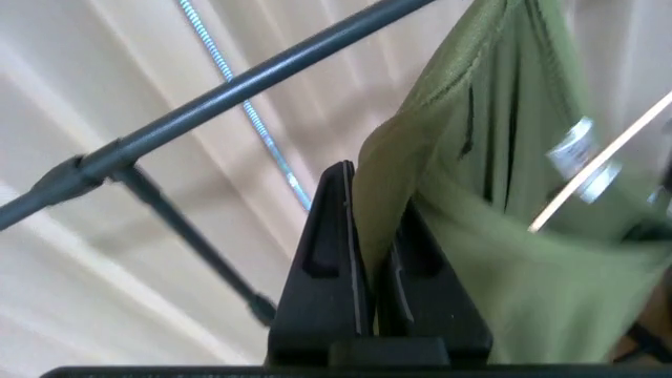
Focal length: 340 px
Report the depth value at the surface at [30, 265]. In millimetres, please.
Close to 591mm.
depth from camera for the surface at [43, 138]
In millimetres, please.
It's roughly 484mm from the lens.
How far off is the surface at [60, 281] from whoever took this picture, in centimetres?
Approximately 62.5cm.
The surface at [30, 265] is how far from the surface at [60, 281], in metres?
Close to 0.057m.
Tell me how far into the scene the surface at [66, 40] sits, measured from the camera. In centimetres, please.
Estimated at 43.4cm.
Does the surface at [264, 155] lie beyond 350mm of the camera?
yes
